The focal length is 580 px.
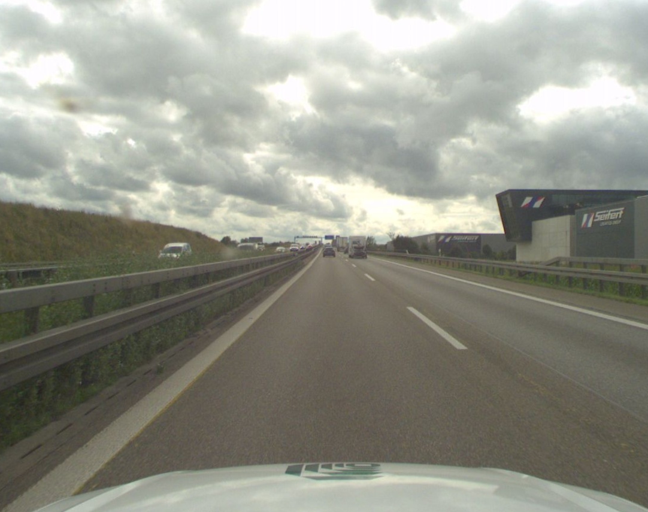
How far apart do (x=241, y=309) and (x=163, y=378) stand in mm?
7578

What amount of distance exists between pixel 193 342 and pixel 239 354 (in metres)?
1.48

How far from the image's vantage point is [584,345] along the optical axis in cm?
873

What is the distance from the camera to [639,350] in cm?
833

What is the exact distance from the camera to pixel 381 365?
295 inches

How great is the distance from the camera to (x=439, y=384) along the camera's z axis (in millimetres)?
6404

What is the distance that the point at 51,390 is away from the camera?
17.6 feet

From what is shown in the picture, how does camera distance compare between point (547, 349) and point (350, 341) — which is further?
point (350, 341)

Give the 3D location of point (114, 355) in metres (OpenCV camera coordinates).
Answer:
(-2.40, 1.12, 6.71)

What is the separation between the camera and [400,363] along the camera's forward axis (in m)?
7.57

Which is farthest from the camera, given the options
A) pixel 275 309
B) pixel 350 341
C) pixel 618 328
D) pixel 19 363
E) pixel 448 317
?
pixel 275 309

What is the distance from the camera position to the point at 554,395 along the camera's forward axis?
230 inches

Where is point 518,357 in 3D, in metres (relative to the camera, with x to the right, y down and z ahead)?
(2.65, 1.35, 7.92)

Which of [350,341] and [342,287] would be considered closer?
[350,341]

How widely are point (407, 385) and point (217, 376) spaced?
7.37ft

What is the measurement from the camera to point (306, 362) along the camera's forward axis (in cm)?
770

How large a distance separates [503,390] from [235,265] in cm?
1119

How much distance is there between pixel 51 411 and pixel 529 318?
9564mm

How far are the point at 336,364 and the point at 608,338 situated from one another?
4.84 metres

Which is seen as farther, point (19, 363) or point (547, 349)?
point (547, 349)

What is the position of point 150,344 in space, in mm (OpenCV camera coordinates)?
(-2400, 1203, 8099)

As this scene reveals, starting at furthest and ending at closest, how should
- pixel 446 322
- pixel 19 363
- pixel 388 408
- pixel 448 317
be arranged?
pixel 448 317, pixel 446 322, pixel 388 408, pixel 19 363

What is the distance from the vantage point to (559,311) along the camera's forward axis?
13322mm
